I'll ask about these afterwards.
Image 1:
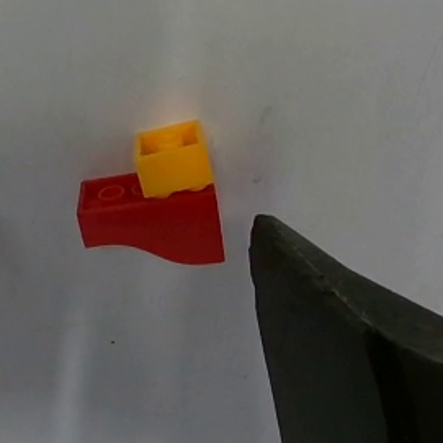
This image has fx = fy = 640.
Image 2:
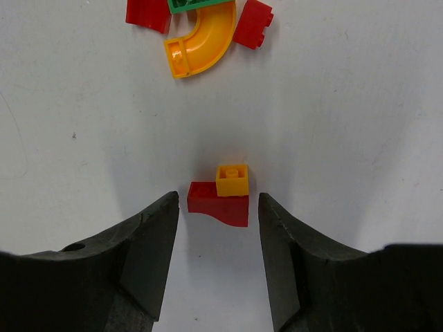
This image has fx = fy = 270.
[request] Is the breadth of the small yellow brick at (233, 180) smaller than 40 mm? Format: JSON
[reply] {"answer": true}
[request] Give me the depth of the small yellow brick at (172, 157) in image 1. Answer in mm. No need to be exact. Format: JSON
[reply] {"answer_mm": 140}
